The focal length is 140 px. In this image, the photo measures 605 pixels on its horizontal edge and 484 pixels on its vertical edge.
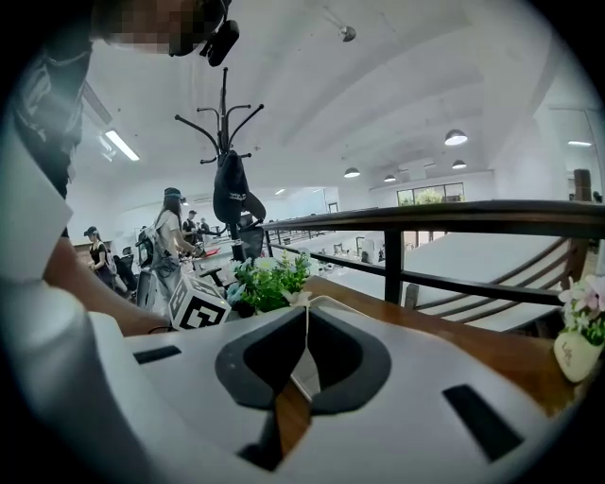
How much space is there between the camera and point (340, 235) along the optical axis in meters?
4.799

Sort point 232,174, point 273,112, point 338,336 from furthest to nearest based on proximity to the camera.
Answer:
point 273,112 > point 232,174 > point 338,336

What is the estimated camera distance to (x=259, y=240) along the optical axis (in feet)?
4.310

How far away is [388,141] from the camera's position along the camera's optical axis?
12.294 ft

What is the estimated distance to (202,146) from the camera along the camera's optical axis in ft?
9.297

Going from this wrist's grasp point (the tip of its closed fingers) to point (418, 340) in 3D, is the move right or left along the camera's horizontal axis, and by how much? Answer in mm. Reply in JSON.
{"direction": "right", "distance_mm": 63}

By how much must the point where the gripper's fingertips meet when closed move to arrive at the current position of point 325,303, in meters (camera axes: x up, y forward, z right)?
(-0.156, 0.317, 0.070)

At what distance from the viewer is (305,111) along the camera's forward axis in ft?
8.716

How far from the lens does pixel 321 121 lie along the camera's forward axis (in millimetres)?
3050

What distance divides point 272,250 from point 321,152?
4.005 metres

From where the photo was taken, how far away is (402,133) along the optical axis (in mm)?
3242

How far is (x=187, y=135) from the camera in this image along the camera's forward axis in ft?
7.435

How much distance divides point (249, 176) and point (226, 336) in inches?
172.61

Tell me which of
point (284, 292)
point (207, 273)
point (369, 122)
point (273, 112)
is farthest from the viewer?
point (369, 122)

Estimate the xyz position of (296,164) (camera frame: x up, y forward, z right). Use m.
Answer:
(2.292, 4.129, -0.288)

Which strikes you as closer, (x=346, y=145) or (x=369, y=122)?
(x=369, y=122)

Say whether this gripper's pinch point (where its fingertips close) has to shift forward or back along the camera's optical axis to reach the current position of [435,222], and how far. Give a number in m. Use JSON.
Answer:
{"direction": "forward", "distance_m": 0.204}

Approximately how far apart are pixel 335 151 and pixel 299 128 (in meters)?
1.671

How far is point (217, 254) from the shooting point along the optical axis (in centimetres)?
166.8

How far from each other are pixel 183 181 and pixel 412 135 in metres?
6.777

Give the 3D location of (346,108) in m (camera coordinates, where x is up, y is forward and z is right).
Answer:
(3.051, 2.599, 0.958)

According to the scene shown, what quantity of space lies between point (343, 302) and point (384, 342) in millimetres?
425

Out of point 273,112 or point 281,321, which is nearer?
point 281,321

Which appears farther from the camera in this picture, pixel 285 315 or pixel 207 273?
pixel 207 273

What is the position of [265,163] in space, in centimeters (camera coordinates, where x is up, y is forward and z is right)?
(213.1, 371.0, -115.2)

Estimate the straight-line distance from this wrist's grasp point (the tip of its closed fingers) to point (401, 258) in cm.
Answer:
46.2

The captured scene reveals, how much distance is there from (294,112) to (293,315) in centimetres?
392.4
